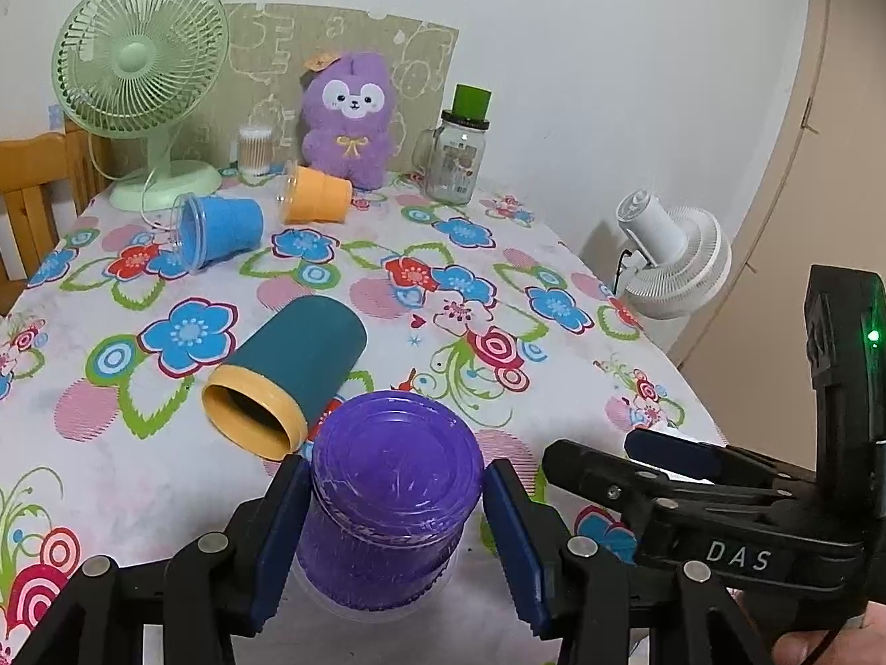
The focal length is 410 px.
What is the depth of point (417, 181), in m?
0.659
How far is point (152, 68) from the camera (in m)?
0.304
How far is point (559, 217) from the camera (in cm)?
82.5
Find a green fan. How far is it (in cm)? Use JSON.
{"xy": [142, 49], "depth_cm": 27.9}
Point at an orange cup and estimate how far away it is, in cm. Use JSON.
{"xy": [316, 194], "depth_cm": 43.6}
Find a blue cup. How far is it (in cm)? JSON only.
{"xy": [212, 227], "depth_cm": 33.9}
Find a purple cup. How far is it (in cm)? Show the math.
Location: (394, 463)
Endpoints: (313, 490), (469, 514)
Span in the image = √((469 - 313)² + (514 - 490)²) = 158 px
Real span ≈ 4.4 cm
Distance = focal length · real span / span in the image = 410 · 4.4 / 158 = 11.4 cm
